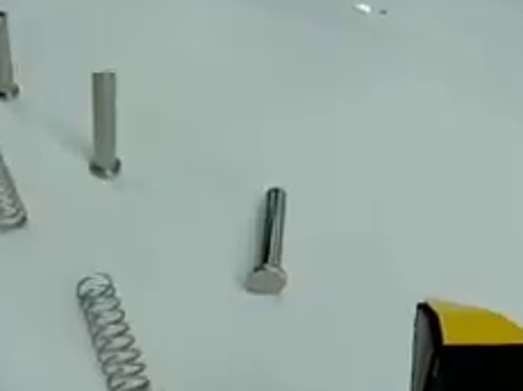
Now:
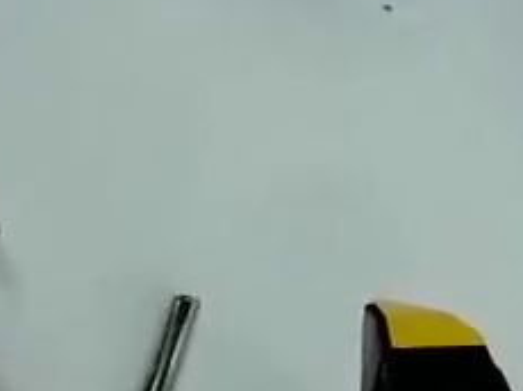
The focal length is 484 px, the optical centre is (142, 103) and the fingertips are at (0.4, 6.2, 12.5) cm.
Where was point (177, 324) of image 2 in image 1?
[274, 203]
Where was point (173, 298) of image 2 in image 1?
[268, 191]
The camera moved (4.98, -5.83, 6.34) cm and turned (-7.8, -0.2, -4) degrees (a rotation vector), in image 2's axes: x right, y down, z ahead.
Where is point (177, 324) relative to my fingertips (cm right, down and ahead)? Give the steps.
Match in image 1: (274, 203)
Lens distortion: large, but it mostly cancels out here
With the camera's turn undone = (274, 203) rotated by (7.8, 0.2, 4) degrees = (268, 145)
Parallax in y = 145 - 324 = -179 px
Pixels from centre = 145 - 103 = 42 px
Depth = (focal length * move down - pixels from centre * move ahead) / parallax = (484 * (-5.83) - 42 * 6.34) / (-179) = (-2821.72 - 266.28) / (-179) = -3088 / (-179) = 17.3 cm
Right of the camera: about 1.4 cm
Down from the camera: about 8.5 cm
Offset = (right, down, depth) - fingertips = (1.4, 8.5, 17.3) - (0.4, 6.2, 12.5) = (1.0, 2.3, 4.8) cm
Is that point where the fingertips would close? no
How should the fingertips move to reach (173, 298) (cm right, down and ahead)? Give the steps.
Match in image 1: (268, 191)
Lens distortion: large, but it mostly cancels out here
With the camera's turn undone = (268, 191) rotated by (7.8, 0.2, 4) degrees = (264, 133)
Parallax in y = 133 - 298 = -165 px
Pixels from centre = 133 - 103 = 30 px
Depth = (focal length * move down - pixels from centre * move ahead) / parallax = (484 * (-5.83) - 30 * 6.34) / (-165) = (-2821.72 - 190.2) / (-165) = -3011.92 / (-165) = 18.3 cm
Right of the camera: about 1.3 cm
Down from the camera: about 7.8 cm
Offset = (right, down, depth) - fingertips = (1.3, 7.8, 18.3) - (0.4, 6.2, 12.5) = (0.9, 1.6, 5.8) cm
Is that point where the fingertips would close? no
